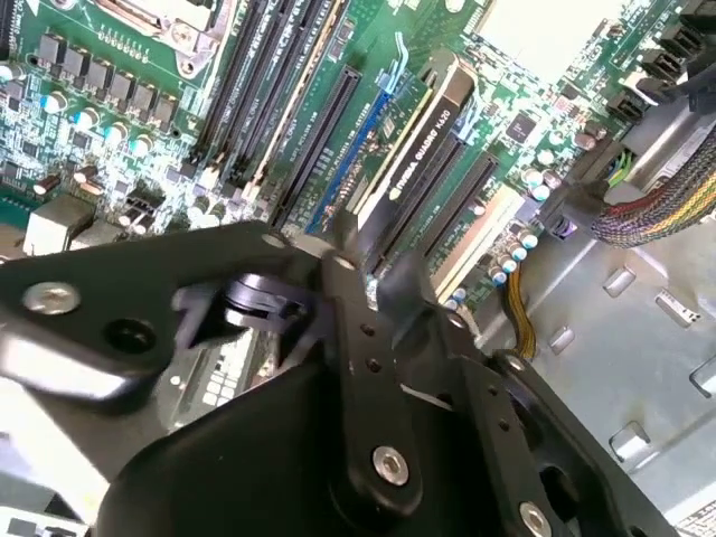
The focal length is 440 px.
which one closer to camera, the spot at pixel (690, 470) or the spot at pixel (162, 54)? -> Closer: the spot at pixel (690, 470)
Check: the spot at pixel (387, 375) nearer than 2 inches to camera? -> No
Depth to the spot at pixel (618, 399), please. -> About 6.9 inches from the camera.
